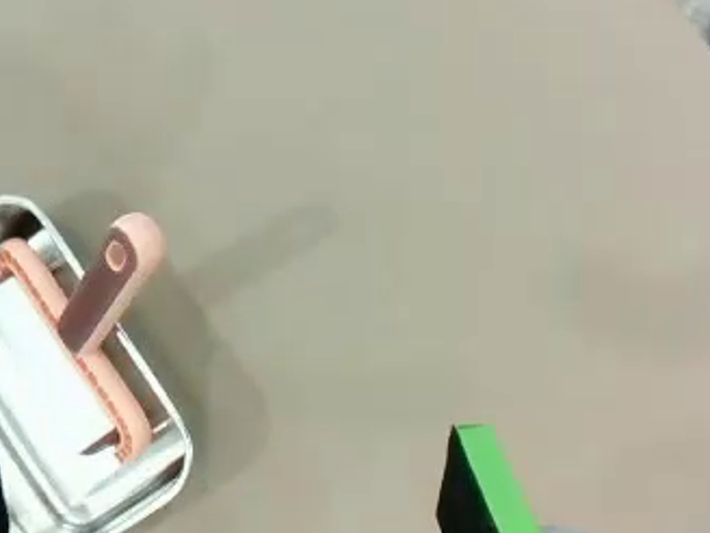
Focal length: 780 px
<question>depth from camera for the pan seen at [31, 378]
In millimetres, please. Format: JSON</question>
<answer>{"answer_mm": 439}</answer>
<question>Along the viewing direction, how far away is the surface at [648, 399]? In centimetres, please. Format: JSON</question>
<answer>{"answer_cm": 41.6}</answer>
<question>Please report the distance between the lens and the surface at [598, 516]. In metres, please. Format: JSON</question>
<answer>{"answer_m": 0.416}</answer>
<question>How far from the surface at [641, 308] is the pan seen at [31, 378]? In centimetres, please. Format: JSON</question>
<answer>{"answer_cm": 35.6}</answer>
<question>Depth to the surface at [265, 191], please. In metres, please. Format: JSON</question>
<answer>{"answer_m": 0.435}</answer>
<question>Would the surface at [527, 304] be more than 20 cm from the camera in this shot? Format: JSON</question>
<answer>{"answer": true}</answer>
